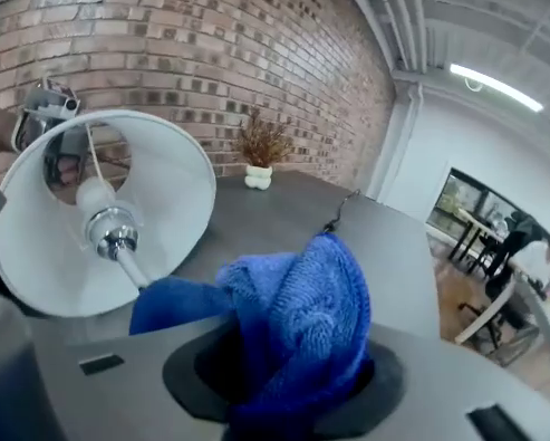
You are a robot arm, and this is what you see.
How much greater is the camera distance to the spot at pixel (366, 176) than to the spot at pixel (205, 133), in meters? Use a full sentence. The spot at pixel (366, 176) sits deeper in the scene than the spot at pixel (205, 133), by 2.242 metres.
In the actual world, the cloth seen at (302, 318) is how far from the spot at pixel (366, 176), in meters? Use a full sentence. In the real scene, the cloth seen at (302, 318) and the spot at pixel (366, 176) are separated by 3.419 metres, point to point.
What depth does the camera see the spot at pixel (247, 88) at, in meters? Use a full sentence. The camera depth at the spot at pixel (247, 88) is 0.674 metres.
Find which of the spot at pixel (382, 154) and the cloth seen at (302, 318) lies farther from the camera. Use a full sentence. Given the spot at pixel (382, 154) and the cloth seen at (302, 318), the farther one from the lens is the spot at pixel (382, 154).
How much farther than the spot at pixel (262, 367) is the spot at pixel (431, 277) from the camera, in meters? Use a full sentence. The additional distance from the camera to the spot at pixel (431, 277), beyond the spot at pixel (262, 367), is 0.238 metres.
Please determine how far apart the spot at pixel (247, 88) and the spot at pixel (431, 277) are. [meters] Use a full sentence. As the crow flies, the spot at pixel (247, 88) to the spot at pixel (431, 277) is 0.987 metres.
